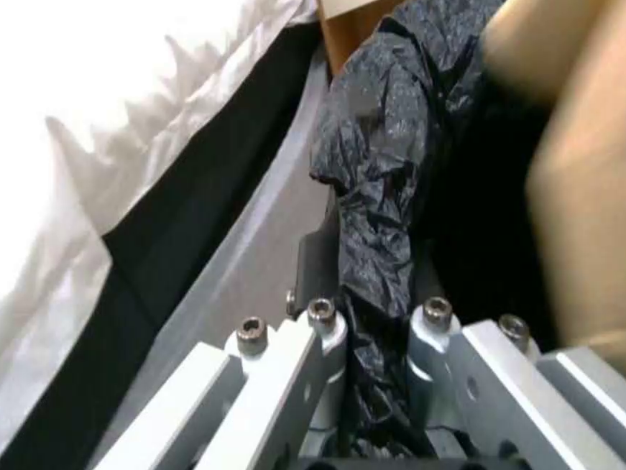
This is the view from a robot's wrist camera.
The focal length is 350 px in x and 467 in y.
What's the z-distance of the spot at pixel (208, 300) from the camera (cm)? Roughly is fine. 49 centimeters
Along the viewing direction, how far away is the spot at pixel (417, 173) (cm)? Roughly is fine. 12 centimeters
In this image, which is closer: the spot at pixel (134, 440) or the spot at pixel (365, 341)? the spot at pixel (134, 440)
Let me know the depth of the spot at pixel (354, 346). (Unit: cm) Roughly is fine. 10 centimeters
